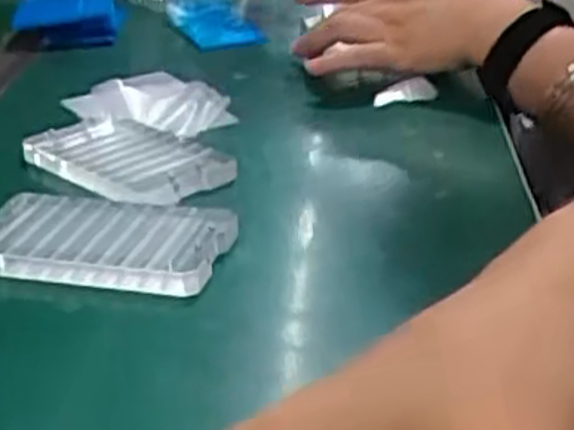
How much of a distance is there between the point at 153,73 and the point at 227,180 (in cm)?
19.9

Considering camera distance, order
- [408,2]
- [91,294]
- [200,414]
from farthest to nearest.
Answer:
[408,2]
[91,294]
[200,414]

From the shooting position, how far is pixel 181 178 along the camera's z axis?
540 millimetres

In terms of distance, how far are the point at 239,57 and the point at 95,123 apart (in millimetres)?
207

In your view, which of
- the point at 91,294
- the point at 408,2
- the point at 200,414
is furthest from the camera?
the point at 408,2

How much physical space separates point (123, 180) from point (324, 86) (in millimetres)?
185

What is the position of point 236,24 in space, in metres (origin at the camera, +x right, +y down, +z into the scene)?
(-0.042, -0.158, 0.830)

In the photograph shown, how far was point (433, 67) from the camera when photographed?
0.673 metres

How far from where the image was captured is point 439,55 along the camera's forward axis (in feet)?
2.198

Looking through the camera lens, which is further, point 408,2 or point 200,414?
point 408,2

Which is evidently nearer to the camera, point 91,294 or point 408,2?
point 91,294

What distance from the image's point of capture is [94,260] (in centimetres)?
46.3

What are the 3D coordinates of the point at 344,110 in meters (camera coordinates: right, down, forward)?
(0.038, -0.068, 0.657)

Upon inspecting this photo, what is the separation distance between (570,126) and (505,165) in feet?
0.276

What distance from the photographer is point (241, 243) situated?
0.489 meters

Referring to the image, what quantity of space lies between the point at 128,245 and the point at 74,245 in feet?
0.085

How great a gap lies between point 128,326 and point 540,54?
0.330m

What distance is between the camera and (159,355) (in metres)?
0.413

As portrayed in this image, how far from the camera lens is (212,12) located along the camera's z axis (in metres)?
0.841

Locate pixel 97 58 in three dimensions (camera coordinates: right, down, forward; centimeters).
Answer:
(-15.0, -12.3, 78.8)

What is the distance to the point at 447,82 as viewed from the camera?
2.205 ft

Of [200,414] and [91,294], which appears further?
[91,294]

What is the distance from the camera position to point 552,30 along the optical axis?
627 mm
